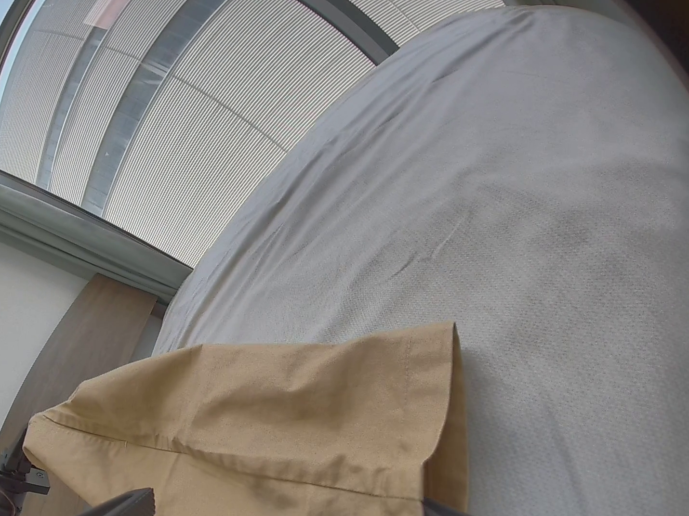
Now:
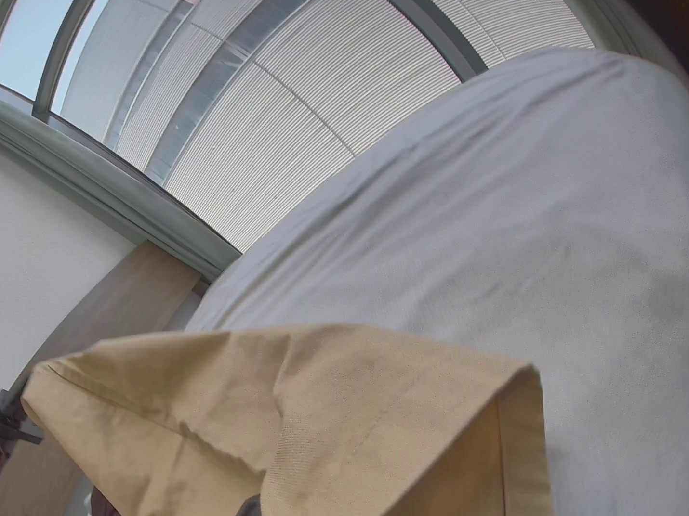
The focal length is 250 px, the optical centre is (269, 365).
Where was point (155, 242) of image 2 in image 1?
[106, 273]
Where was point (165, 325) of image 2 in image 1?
[131, 353]
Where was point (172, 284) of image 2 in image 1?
[130, 312]
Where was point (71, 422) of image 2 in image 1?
[67, 460]
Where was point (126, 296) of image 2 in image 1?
[88, 332]
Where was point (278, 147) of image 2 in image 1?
[209, 158]
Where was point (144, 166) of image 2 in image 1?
[81, 199]
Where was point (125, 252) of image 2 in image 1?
[77, 290]
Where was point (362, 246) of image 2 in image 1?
[298, 243]
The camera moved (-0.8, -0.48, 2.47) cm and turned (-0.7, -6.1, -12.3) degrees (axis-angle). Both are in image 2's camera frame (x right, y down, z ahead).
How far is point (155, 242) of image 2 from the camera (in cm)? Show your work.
Match in image 1: (106, 273)
Lens distortion: too large to triangulate
Depth: about 123.7 cm
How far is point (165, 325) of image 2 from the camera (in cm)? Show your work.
Match in image 1: (131, 353)
Lens distortion: too large to triangulate
Depth: about 115.5 cm
